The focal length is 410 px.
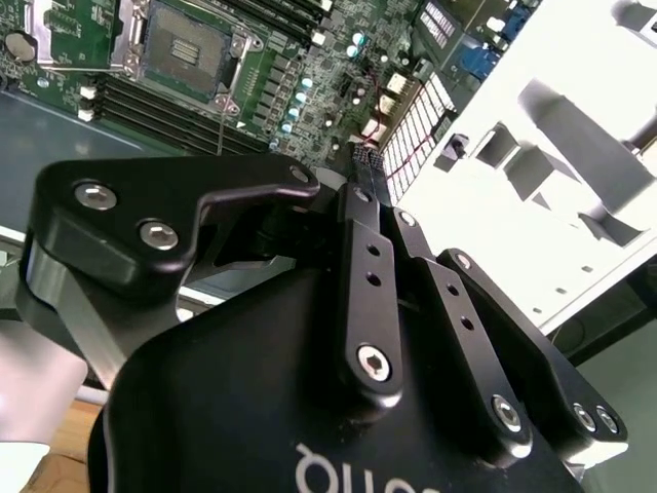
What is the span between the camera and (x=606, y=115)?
0.340m

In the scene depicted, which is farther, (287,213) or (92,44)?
(92,44)

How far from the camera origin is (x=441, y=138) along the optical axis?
0.619 ft

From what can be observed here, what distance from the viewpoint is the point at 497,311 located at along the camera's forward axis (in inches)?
4.51

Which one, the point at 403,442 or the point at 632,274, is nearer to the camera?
the point at 403,442

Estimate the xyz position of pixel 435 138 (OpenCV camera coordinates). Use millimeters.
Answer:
(53, -52, 198)

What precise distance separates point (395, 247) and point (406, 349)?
4.1 centimetres

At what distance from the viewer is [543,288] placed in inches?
19.03

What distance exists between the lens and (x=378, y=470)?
6.3 cm

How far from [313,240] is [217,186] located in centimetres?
3.6

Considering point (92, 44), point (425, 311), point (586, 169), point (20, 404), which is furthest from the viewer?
point (20, 404)

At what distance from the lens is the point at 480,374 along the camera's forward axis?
8.0 cm

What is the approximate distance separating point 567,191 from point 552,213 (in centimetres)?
2.8

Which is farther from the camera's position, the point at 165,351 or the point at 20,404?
the point at 20,404

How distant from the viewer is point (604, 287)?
1.570ft

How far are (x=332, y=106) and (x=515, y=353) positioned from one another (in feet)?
0.874

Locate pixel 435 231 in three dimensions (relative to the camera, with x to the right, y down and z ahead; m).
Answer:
(0.116, -0.014, 0.431)

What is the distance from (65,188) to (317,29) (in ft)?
0.839

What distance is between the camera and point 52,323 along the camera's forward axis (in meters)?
0.084

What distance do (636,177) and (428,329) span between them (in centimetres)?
22.1

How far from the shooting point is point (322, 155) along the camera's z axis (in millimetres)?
358

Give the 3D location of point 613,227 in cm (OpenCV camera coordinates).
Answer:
(28.3, -1.7, 39.6)

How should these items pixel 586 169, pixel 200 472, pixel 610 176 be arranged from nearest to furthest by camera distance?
1. pixel 200 472
2. pixel 610 176
3. pixel 586 169
